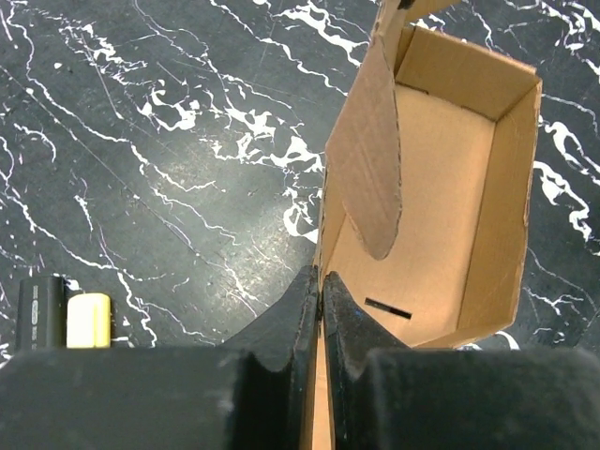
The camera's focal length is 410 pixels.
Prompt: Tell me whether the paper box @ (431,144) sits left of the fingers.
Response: No

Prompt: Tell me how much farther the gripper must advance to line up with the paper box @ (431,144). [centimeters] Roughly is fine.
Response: 15

